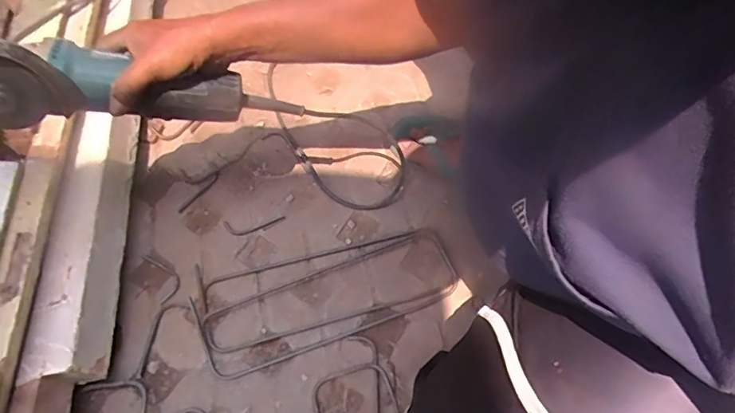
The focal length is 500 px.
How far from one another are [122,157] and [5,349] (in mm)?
291

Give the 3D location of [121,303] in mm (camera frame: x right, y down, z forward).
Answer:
(-331, 130, 680)

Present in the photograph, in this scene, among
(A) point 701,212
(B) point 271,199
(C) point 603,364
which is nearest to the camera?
(A) point 701,212

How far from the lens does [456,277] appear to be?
0.71m

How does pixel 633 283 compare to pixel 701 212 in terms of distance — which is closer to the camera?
pixel 701 212

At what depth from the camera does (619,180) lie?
23.5 cm

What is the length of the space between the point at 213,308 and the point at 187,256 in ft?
0.31

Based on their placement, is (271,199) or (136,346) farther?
(271,199)

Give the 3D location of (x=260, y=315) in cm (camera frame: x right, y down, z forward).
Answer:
(-14.6, 14.8, 68.7)

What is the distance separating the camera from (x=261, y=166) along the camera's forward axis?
0.80m

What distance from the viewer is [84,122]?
703 mm

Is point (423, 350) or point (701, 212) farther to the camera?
point (423, 350)

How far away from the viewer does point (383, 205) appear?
763mm

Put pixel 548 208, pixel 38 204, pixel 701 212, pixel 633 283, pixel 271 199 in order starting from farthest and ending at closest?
pixel 271 199 > pixel 38 204 > pixel 548 208 > pixel 633 283 > pixel 701 212

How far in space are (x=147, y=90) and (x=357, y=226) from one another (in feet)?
1.15

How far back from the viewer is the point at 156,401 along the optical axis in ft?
2.08

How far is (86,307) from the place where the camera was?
0.61m

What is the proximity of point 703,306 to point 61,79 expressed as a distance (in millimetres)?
540

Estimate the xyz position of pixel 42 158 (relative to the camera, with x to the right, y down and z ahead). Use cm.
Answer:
(-42.5, -6.3, 66.1)

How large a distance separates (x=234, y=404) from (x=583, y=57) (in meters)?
0.57

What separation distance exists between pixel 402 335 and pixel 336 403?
0.398 ft

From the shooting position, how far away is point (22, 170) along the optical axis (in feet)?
2.08

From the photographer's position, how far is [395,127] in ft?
2.69
